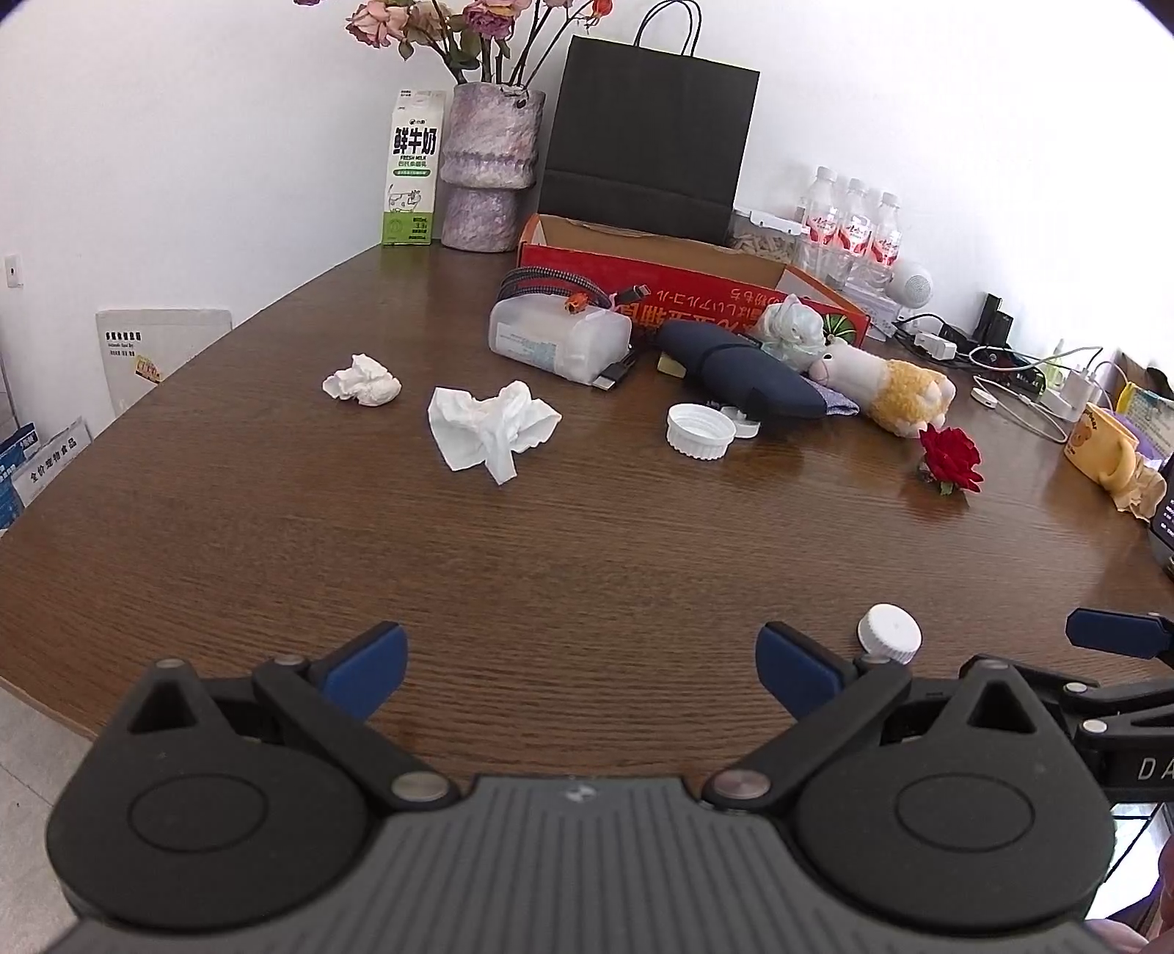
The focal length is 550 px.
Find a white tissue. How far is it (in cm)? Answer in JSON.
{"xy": [475, 432], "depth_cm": 25.8}
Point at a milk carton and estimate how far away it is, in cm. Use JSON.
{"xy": [413, 157], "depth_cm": 61.5}
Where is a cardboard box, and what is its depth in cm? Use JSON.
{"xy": [695, 279], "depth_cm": 42.4}
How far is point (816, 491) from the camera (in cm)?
30.1
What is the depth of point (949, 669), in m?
0.197
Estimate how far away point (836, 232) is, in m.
0.696
